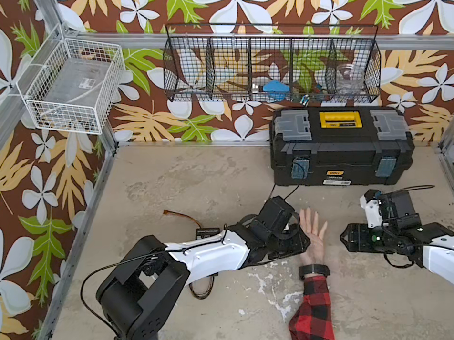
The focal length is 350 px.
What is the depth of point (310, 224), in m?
0.943
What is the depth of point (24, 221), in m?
0.805
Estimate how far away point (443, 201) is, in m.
1.093
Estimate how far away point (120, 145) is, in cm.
125.1
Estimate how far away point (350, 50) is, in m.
0.956
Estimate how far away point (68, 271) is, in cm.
98.9
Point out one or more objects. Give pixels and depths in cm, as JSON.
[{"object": "black deli toolbox", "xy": [310, 146], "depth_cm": 98.7}, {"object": "black wire basket", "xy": [251, 62], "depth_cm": 98.4}]
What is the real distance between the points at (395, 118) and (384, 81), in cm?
12.1
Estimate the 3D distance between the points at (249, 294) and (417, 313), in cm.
42.1
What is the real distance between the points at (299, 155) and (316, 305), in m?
0.406
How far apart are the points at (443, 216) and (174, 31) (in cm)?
93.8
